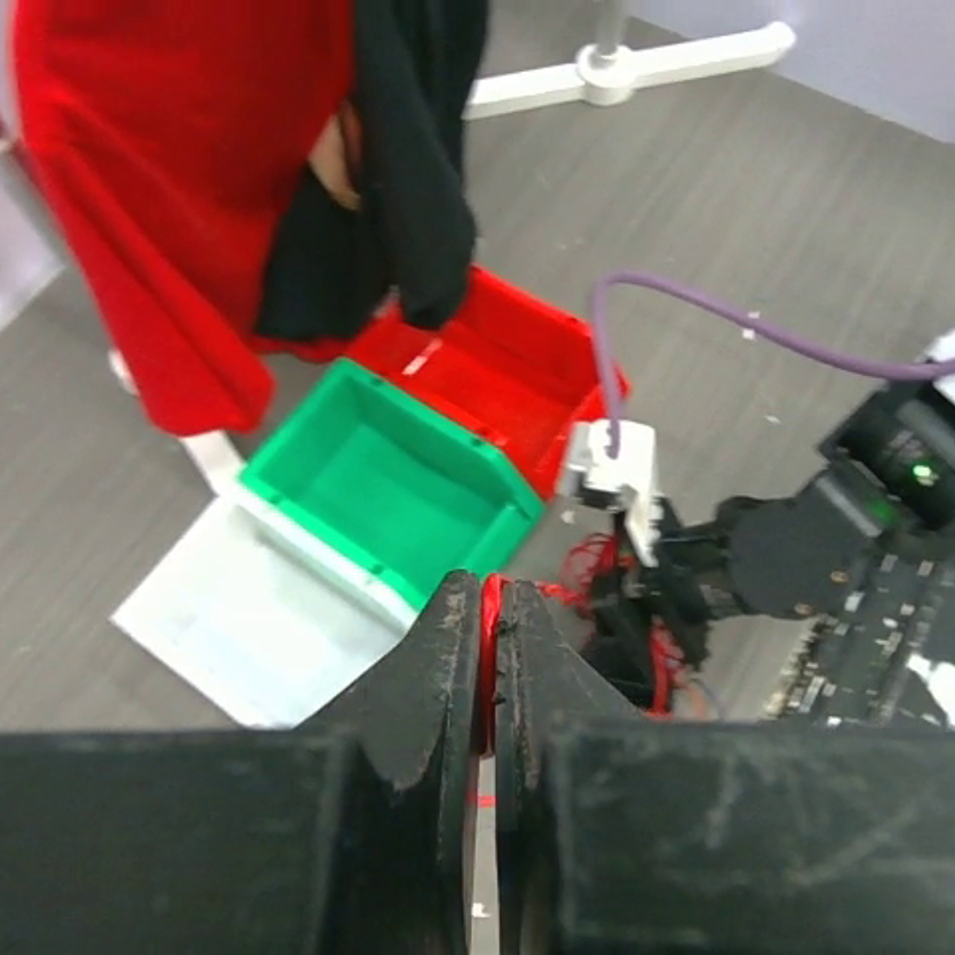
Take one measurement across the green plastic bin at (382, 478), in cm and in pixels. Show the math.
Actual size ≈ 18.3 cm
Edge pixels: (295, 414), (504, 562)
Apparent size = √((504 − 295)² + (562 − 414)²) = 256 px
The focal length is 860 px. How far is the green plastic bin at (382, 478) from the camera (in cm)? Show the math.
Distance from the camera = focal length × actual size / apparent size = 860 × 18.3 / 256 = 61.5 cm
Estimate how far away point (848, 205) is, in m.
0.776
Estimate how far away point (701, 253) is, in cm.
75.9
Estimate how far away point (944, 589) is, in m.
0.623
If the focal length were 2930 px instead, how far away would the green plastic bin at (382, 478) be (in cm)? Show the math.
Distance from the camera = focal length × actual size / apparent size = 2930 × 18.3 / 256 = 209.4 cm
